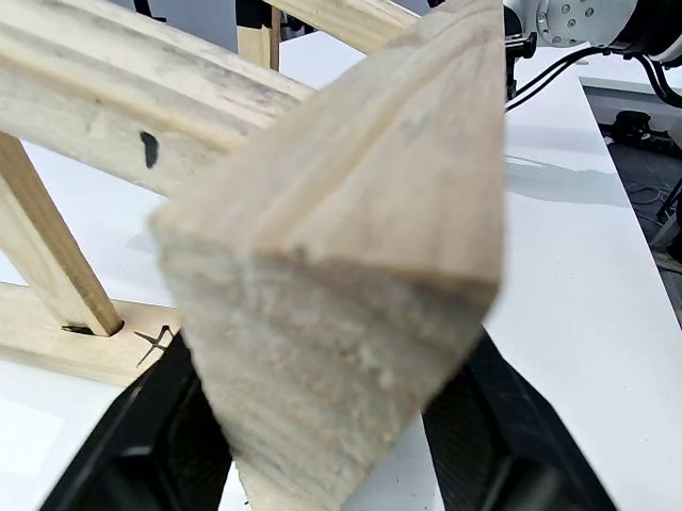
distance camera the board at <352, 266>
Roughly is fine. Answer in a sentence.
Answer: From the lens, the board at <352, 266> is about 5 cm away.
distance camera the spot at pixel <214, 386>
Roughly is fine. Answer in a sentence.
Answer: From the lens, the spot at pixel <214, 386> is about 6 cm away.
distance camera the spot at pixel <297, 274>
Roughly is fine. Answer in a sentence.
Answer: From the lens, the spot at pixel <297, 274> is about 5 cm away.
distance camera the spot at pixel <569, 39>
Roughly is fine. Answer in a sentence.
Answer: From the lens, the spot at pixel <569, 39> is about 25 cm away.
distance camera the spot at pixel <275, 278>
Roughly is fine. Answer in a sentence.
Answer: From the lens, the spot at pixel <275, 278> is about 5 cm away.
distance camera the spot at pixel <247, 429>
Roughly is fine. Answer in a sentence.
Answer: From the lens, the spot at pixel <247, 429> is about 6 cm away.
